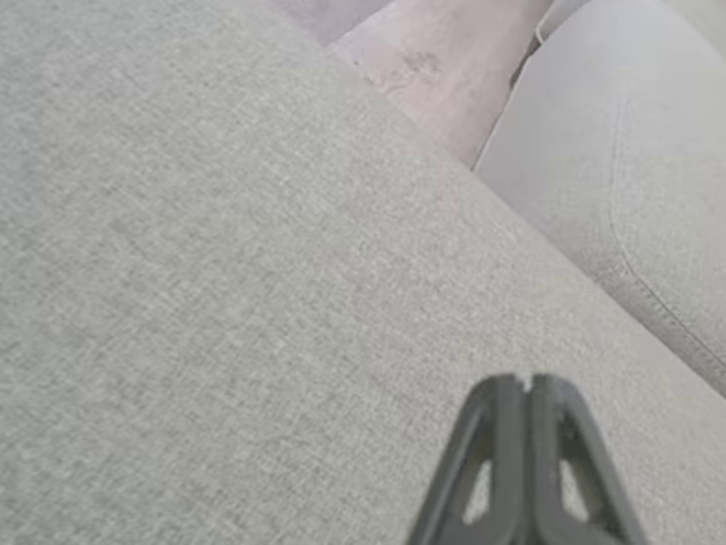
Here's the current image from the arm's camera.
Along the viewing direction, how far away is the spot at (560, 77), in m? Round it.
1.12m.
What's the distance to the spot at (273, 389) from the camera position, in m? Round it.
0.23m.
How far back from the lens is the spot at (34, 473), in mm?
178mm.
